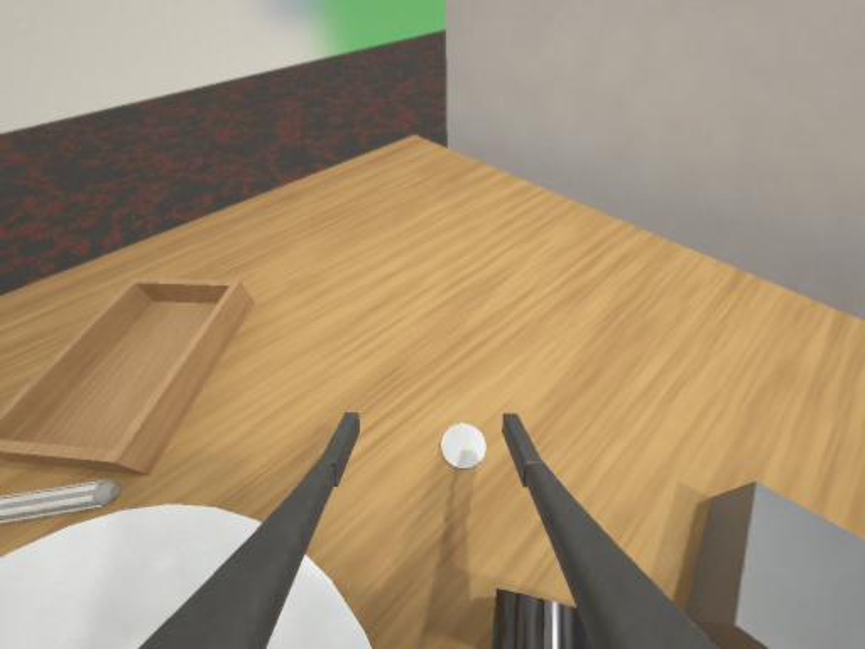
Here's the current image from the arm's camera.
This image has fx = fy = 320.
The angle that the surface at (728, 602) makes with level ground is 89 deg.
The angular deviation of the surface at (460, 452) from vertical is 90 deg.
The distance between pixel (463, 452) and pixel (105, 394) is 21.7cm.
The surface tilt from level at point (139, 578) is 18 deg.
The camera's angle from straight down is 40 deg.
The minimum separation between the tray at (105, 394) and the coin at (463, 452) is 14.9cm.
